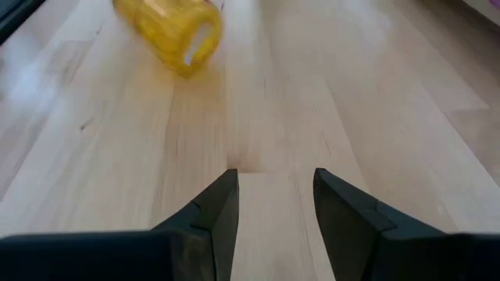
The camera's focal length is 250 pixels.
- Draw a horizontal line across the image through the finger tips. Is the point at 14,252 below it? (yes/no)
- yes
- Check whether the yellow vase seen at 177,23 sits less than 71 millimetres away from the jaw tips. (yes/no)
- no
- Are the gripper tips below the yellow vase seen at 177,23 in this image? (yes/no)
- yes
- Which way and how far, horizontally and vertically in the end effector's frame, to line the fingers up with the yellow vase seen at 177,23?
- left: 70 millimetres / up: 73 millimetres
